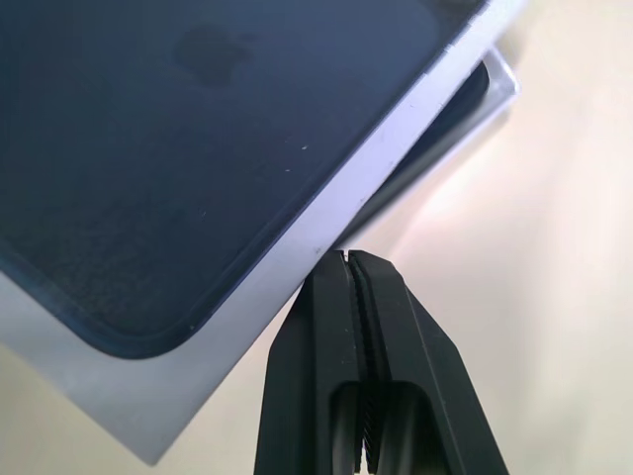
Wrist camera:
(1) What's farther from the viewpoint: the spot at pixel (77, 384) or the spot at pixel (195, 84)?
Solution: The spot at pixel (195, 84) is further away.
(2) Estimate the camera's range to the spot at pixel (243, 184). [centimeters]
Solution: Close to 9.7 centimetres.
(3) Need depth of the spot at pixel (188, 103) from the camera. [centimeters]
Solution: Close to 10.0 centimetres.
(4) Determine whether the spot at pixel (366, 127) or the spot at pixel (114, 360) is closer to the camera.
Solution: I'd say the spot at pixel (114, 360).
